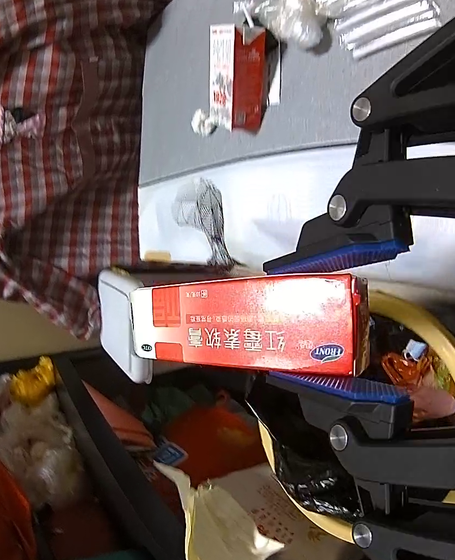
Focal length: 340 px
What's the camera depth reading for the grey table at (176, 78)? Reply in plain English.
From the lens, the grey table at (176, 78) is about 47.5 cm away.
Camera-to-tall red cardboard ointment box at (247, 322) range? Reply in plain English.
The distance from the camera to the tall red cardboard ointment box at (247, 322) comes out to 12.1 cm.
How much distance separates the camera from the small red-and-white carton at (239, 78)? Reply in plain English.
In camera coordinates, the small red-and-white carton at (239, 78) has a depth of 29.6 cm.
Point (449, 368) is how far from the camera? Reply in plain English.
By my estimate, point (449, 368) is 22.0 cm from the camera.
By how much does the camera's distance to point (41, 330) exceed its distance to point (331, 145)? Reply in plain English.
With point (331, 145) set to zero depth, point (41, 330) sits at 40.7 cm.
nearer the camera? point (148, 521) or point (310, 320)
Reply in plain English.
Of point (310, 320) and point (148, 521), the one nearer the lens is point (310, 320).
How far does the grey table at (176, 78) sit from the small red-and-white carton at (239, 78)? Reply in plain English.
Taking depth into account, the small red-and-white carton at (239, 78) and the grey table at (176, 78) are 23.8 cm apart.
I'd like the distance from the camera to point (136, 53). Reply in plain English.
Looking through the camera, point (136, 53) is about 57.5 cm away.
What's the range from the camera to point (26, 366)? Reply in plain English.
By my estimate, point (26, 366) is 64.8 cm from the camera.
